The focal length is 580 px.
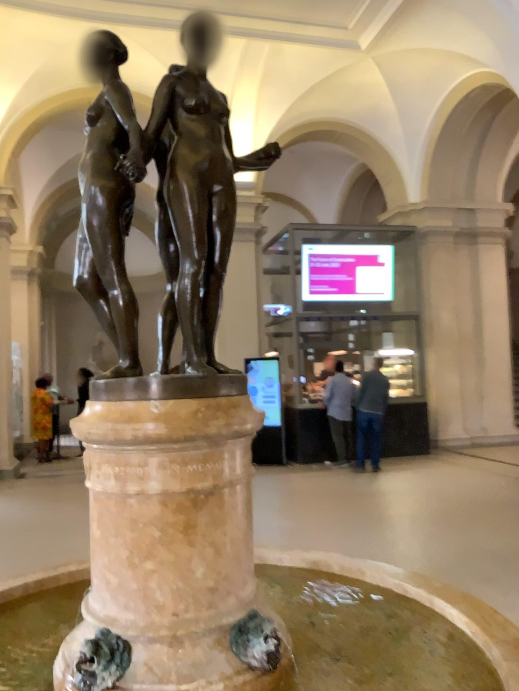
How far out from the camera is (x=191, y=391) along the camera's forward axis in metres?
1.46

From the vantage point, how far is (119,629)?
142 cm

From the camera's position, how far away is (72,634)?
144 centimetres

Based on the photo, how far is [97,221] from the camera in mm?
1533

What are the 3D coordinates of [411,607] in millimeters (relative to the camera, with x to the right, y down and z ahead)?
(513, 903, 1987)

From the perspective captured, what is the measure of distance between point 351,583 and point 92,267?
152cm

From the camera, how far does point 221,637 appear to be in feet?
4.71

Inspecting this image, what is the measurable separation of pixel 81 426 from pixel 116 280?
1.28 ft

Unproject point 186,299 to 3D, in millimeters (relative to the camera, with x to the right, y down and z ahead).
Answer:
(-201, -119, 1576)

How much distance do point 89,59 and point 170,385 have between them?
956mm

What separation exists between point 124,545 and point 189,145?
40.5 inches

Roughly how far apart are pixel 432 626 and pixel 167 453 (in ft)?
3.55

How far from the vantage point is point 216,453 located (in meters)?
1.46

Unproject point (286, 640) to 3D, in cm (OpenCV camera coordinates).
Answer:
(7, 79, 155)

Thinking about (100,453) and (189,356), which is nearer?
(100,453)

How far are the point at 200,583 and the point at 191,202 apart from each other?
957 mm

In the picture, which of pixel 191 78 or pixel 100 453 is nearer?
pixel 100 453

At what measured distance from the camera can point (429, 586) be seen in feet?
6.64

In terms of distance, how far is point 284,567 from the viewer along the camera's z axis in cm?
239

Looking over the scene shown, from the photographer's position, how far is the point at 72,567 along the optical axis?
90.3 inches
